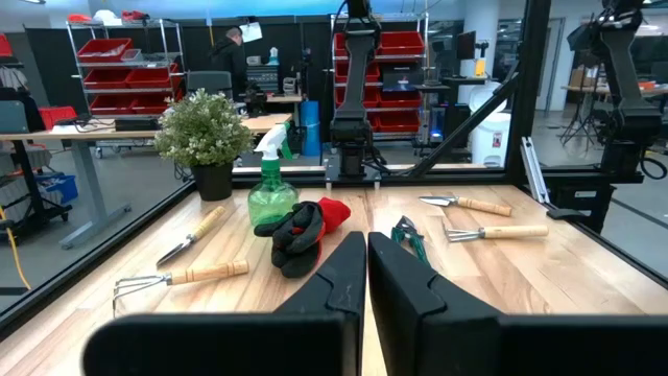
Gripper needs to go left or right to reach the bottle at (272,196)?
Left.
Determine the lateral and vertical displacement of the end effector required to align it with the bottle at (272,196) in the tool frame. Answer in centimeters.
Left: 11.0 centimeters, down: 13.0 centimeters.
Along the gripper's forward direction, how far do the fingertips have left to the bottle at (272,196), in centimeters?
Around 38.9 centimeters.
